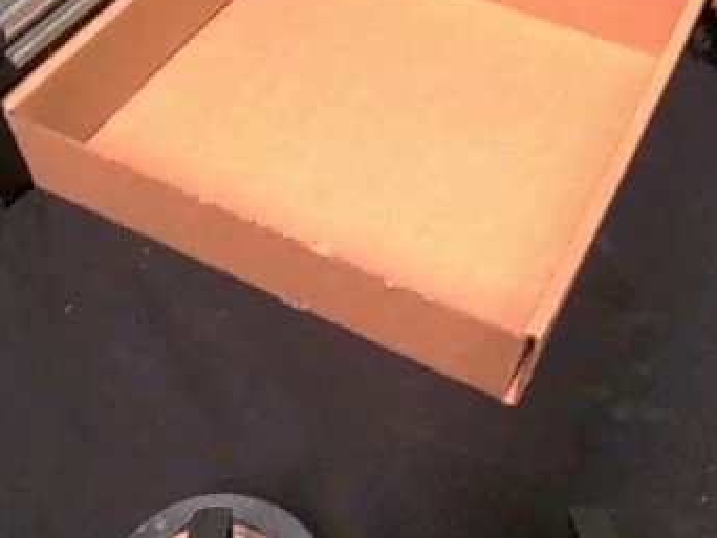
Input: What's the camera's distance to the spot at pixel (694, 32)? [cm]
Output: around 36.3 cm
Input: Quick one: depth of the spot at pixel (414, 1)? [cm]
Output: around 38.8 cm
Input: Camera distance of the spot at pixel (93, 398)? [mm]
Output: around 261 mm
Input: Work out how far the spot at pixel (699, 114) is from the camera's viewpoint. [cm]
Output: around 34.4 cm
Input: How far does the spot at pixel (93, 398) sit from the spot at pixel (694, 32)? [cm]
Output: around 29.3 cm
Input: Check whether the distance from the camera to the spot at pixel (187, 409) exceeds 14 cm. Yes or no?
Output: yes
